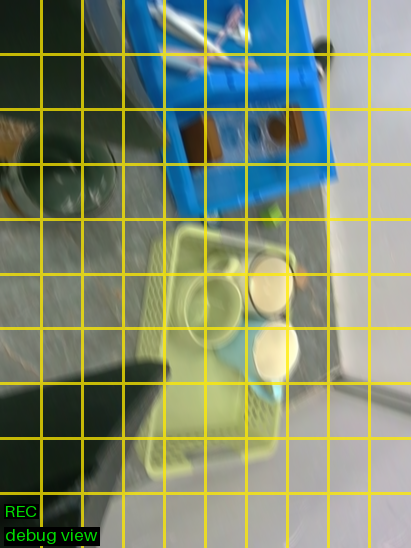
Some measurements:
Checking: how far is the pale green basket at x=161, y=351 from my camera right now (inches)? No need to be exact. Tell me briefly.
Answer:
17 inches from the camera.
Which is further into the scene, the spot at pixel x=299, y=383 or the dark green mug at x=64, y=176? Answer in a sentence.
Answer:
The more distant is the spot at pixel x=299, y=383.
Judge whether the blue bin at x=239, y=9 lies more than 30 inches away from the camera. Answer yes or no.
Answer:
no
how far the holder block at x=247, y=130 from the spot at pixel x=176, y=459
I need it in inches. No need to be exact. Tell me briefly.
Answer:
Roughly 17 inches.
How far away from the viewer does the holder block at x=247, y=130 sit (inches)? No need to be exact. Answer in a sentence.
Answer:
It's about 20 inches away.
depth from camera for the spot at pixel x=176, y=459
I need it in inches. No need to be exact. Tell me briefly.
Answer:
Roughly 18 inches.
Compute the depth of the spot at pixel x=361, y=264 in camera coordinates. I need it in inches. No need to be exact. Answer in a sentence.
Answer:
It's 28 inches away.
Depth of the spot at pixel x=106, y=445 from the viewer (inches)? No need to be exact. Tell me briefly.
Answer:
Roughly 3 inches from the viewpoint.
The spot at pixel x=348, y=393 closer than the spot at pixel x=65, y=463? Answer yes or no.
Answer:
no
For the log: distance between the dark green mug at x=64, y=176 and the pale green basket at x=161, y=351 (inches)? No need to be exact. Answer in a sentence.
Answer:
It comes to 9 inches.
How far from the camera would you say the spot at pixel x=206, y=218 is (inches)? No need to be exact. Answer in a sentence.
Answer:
It's 22 inches away.
